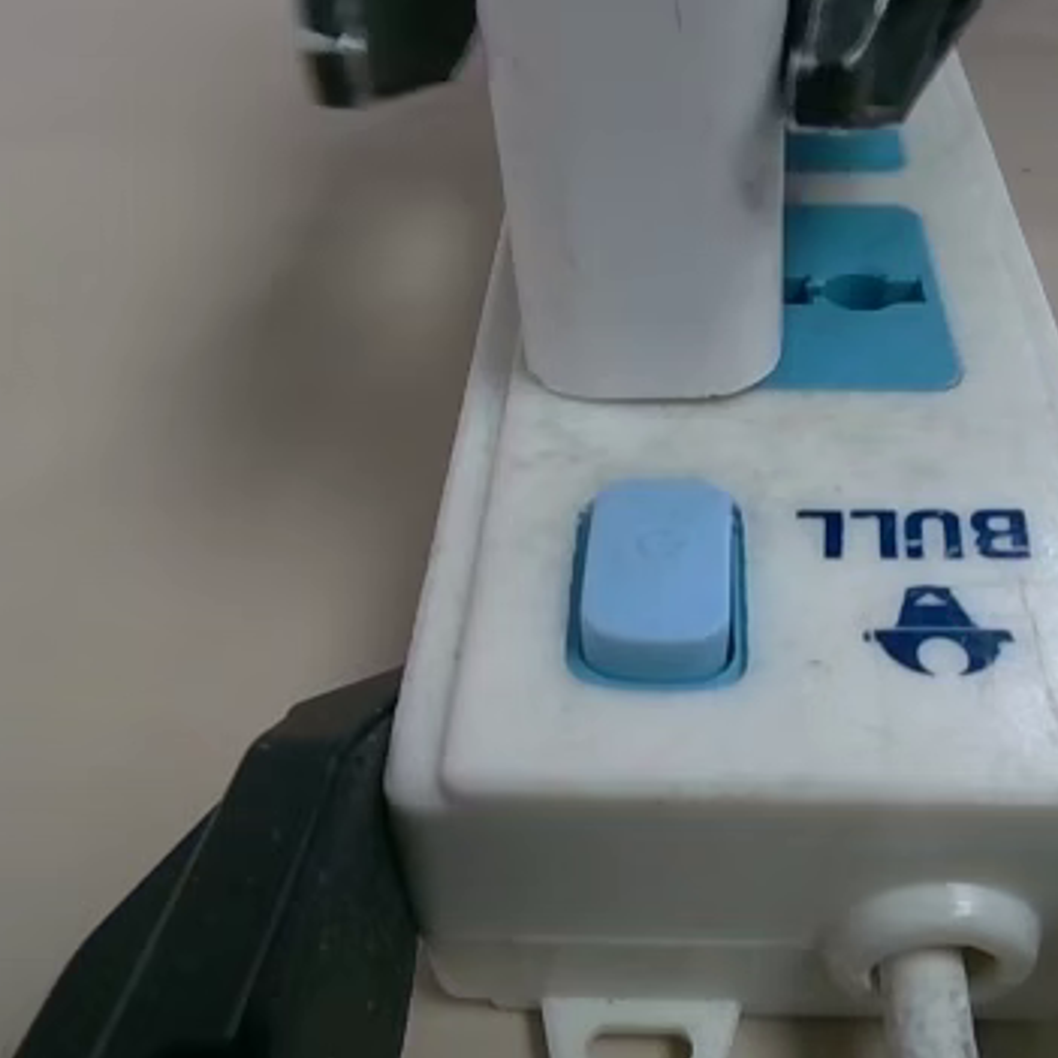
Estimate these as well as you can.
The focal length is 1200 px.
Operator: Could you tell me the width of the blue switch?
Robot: 0.013 m.
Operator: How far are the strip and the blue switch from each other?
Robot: 0.011 m.
